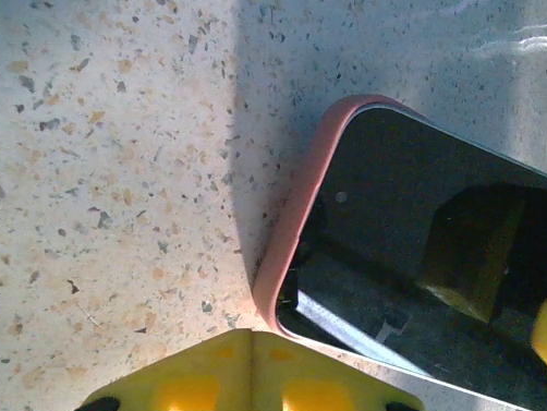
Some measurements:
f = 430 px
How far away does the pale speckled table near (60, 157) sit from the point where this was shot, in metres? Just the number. 0.081
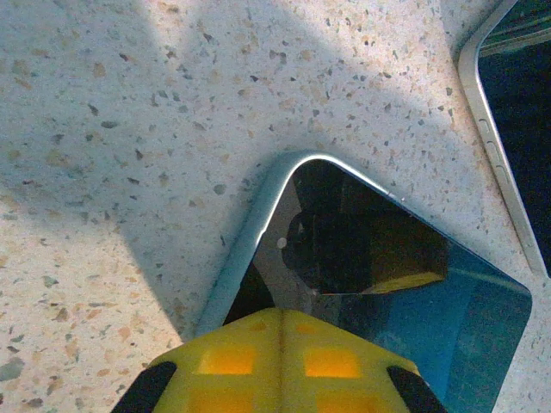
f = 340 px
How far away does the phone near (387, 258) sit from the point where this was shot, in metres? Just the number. 0.118
